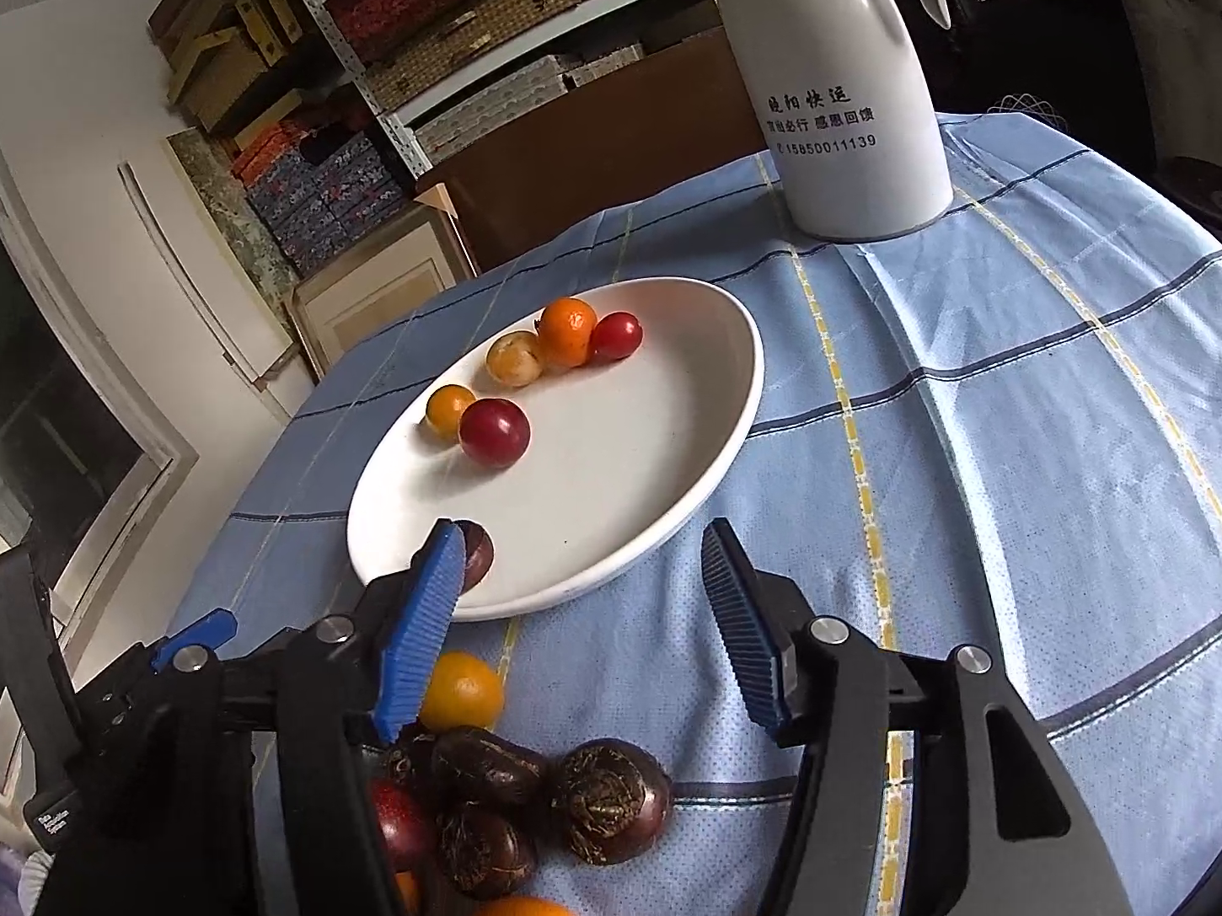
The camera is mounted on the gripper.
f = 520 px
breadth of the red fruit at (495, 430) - 0.040 m
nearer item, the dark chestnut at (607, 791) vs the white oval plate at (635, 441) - the dark chestnut
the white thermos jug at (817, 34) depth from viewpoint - 0.240 m
